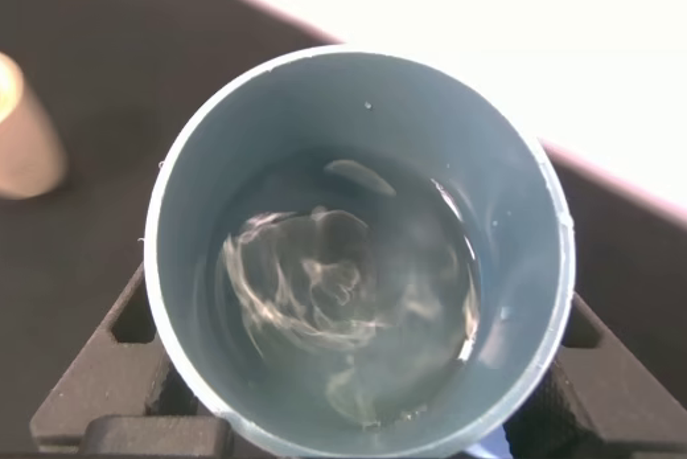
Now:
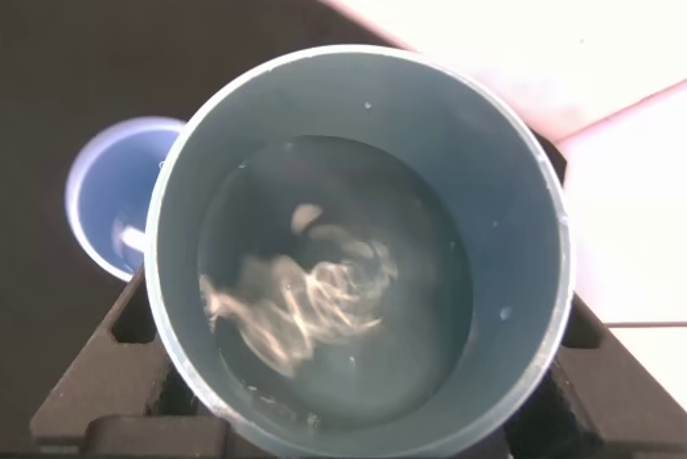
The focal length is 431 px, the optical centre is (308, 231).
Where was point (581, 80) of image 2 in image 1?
out of view
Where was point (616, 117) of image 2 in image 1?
out of view
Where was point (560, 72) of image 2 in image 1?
out of view
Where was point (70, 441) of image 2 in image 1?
on the gripper
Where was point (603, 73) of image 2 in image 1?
out of view
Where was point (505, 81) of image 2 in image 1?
out of view
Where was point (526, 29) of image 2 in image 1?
out of view
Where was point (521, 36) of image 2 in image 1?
out of view
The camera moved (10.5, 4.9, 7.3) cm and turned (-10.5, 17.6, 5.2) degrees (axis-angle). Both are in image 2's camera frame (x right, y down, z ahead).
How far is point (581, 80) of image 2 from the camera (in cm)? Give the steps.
Match in image 1: out of view, so can't triangulate
Depth by eye ≈ 38.6 cm
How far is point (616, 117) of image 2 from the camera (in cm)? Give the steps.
Match in image 1: out of view, so can't triangulate
Depth by eye ≈ 41.0 cm
